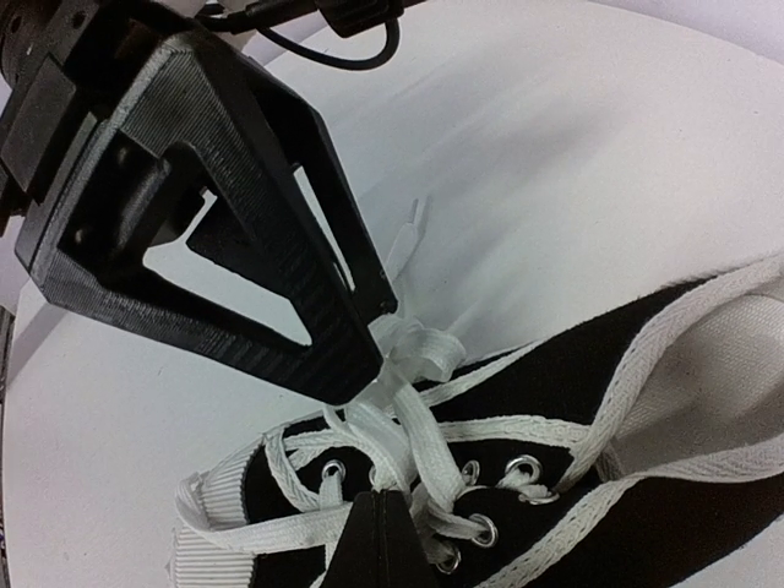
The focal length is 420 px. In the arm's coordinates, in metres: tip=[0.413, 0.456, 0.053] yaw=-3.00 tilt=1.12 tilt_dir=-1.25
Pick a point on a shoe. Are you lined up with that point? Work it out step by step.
Shoe: pixel (632, 450)
Going straight down, the gripper lands at: (435, 524)
Offset right in the picture ≈ 0.073 m
Offset up in the picture ≈ 0.014 m
Picture right, in the arm's axes = (cos(yaw), sin(yaw)) = (cos(-3.00), sin(-3.00)) = (-0.990, -0.141)
Picture up, in the arm's axes = (-sin(yaw), cos(yaw)) = (0.141, -0.990)
Move = offset right * picture right + offset up * picture up = 0.073 * (-0.990, -0.141) + 0.014 * (0.141, -0.990) = (-0.070, -0.024) m
Goal = tip + move = (0.413, 0.456) + (-0.070, -0.024) = (0.343, 0.432) m
Distance to move = sqrt((-0.070)^2 + (-0.024)^2) = 0.074 m
Lined up (within 0.02 m)? 0.074 >= 0.02, so no
